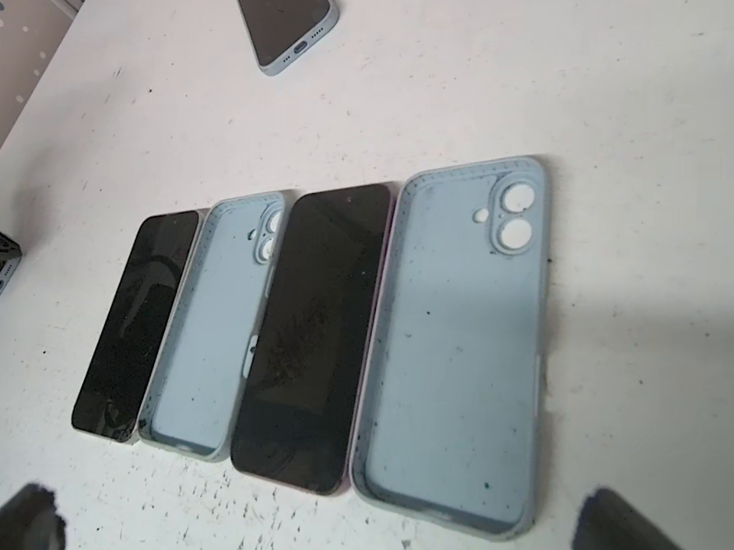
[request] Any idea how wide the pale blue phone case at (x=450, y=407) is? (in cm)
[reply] 7.7 centimeters or so.
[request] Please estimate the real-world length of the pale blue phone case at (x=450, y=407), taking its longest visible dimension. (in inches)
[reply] Approximately 6.1 inches.
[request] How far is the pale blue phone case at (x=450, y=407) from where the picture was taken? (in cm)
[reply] The pale blue phone case at (x=450, y=407) sits about 22.2 centimeters away.
